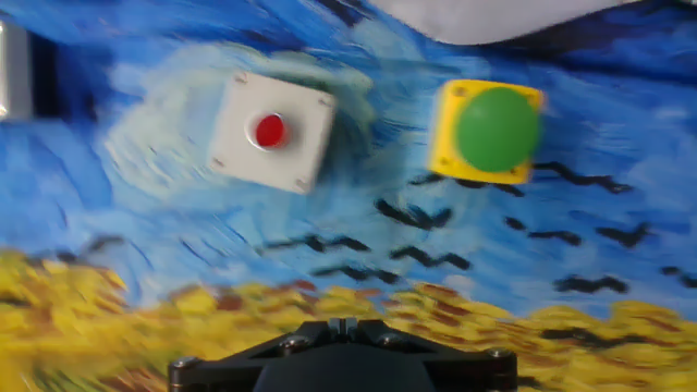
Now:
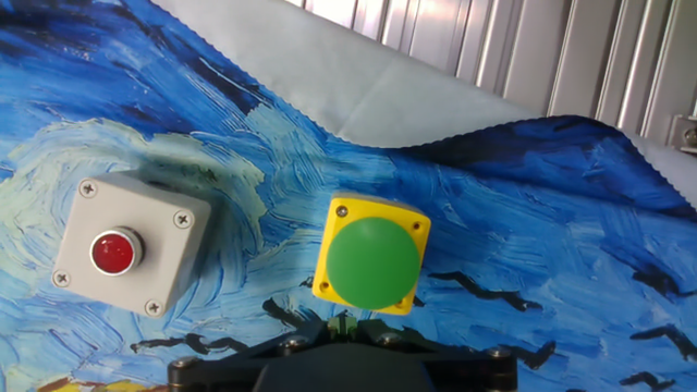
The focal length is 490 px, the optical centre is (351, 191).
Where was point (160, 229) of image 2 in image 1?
[303, 111]
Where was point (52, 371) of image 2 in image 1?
[183, 278]
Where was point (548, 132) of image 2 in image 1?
[635, 18]
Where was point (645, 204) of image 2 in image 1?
out of view
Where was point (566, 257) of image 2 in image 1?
[655, 141]
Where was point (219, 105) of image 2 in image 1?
[327, 21]
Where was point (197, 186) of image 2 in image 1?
hidden
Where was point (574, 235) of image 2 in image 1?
[661, 119]
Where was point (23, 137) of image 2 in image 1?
[154, 63]
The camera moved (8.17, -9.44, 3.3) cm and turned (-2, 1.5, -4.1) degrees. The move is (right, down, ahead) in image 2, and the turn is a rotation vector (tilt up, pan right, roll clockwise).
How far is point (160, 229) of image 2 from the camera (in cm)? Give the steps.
In image 1: (303, 111)
Lens distortion: small
Without the rotation = (303, 111) rotated by (2, -1.5, 4.1) degrees = (296, 89)
Parallax in y = 89 − 229 = -140 px
Pixels from centre = 89 − 191 = -102 px
Depth = (focal length × move down − pixels from centre × move ahead) / parallax = (490 × (-9.44) − (-102) × 3.3) / (-140) = (-4625.6 − (-336.6)) / (-140) = -4289 / (-140) = 30.6 cm
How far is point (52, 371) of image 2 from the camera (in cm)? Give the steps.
In image 1: (183, 278)
Lens distortion: small
Without the rotation = (183, 278) rotated by (2, -1.5, 4.1) degrees = (164, 248)
Parallax in y = 248 − 371 = -123 px
Pixels from centre = 248 − 191 = 57 px
Depth = (focal length × move down − pixels from centre × move ahead) / parallax = (490 × (-9.44) − 57 × 3.3) / (-123) = (-4625.6 − 188.1) / (-123) = -4813.7 / (-123) = 39.1 cm
